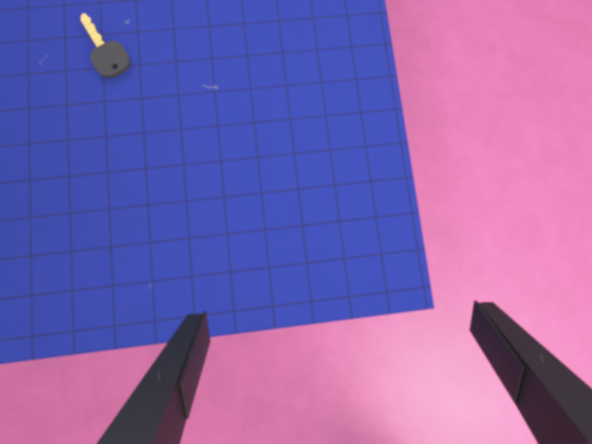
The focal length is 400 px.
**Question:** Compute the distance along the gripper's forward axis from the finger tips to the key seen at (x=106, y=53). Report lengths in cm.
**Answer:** 19.7 cm.

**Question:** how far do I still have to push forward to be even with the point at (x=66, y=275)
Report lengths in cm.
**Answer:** 12.7 cm.

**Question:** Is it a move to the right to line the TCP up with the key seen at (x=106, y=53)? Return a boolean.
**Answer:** False

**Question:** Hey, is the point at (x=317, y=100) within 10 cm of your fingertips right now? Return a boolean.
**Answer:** False

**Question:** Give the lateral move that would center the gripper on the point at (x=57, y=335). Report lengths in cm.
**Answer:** 15.4 cm to the left.

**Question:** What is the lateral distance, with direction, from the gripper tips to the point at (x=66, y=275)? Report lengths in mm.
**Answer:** 152 mm to the left.

